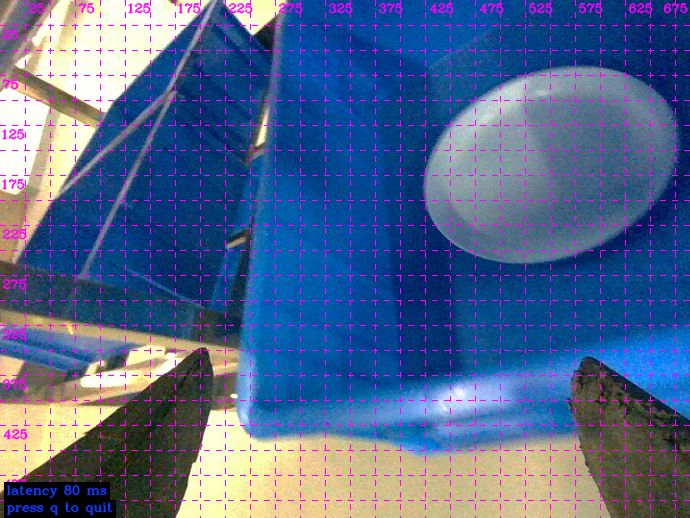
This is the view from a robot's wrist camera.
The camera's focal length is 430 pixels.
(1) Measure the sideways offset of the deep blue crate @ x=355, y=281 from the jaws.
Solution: 10 millimetres left
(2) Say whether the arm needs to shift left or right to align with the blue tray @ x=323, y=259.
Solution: left
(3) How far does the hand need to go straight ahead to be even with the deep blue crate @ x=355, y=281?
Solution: 227 millimetres
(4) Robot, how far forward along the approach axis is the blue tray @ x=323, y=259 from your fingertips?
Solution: 213 millimetres
